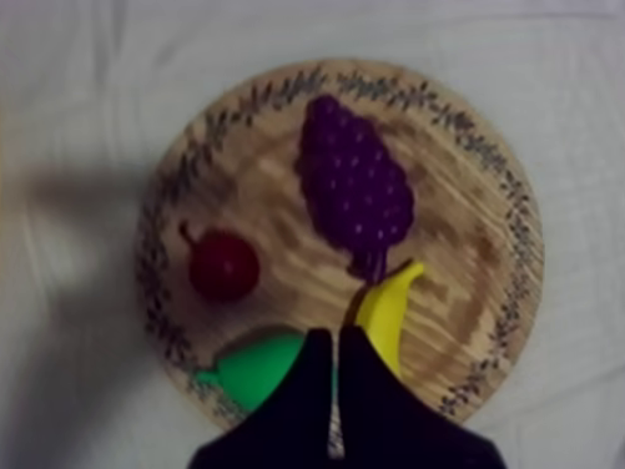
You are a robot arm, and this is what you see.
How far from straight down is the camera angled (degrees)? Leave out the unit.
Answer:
5
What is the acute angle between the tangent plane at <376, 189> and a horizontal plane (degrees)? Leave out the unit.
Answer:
6
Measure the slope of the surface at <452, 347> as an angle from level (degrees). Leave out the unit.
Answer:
12
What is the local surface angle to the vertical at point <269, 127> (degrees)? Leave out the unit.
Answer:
80
